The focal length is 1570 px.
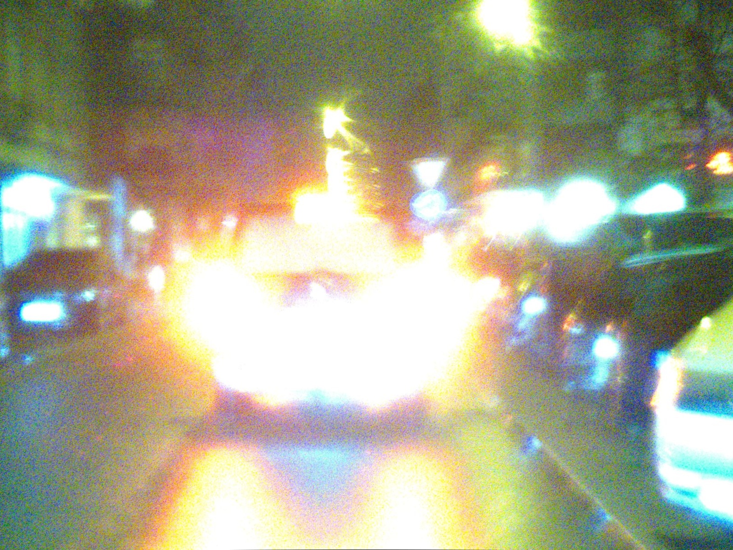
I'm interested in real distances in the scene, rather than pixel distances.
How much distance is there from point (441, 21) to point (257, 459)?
27.0 m

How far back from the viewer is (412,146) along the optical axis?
37542 millimetres

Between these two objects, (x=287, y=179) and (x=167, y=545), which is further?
(x=287, y=179)

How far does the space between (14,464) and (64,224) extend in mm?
33996

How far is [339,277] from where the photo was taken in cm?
1302

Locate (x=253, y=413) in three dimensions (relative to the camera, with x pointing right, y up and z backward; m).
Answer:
(-0.94, -1.13, -12.96)

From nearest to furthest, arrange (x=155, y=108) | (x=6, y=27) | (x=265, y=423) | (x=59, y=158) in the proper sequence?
(x=265, y=423) → (x=6, y=27) → (x=59, y=158) → (x=155, y=108)

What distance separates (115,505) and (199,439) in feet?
11.5

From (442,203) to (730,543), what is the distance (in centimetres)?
3060

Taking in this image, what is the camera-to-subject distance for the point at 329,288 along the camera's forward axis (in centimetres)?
1298

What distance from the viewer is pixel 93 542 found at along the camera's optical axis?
8.20 metres

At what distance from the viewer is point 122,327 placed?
27.0 meters

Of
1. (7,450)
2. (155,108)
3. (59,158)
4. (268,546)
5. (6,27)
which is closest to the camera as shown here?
(268,546)

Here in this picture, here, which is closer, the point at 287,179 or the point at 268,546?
the point at 268,546

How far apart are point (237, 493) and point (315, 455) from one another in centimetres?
283

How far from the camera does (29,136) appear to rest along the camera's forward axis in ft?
126

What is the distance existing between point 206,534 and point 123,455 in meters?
2.94

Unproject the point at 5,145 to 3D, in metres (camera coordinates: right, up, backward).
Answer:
(-8.47, 3.01, -36.75)

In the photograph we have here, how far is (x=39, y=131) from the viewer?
38.6 m

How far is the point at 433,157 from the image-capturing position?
123 ft

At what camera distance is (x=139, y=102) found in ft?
233

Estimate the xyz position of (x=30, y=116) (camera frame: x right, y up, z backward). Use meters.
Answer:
(-8.60, 4.03, -40.16)

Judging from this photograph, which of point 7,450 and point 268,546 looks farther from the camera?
point 7,450
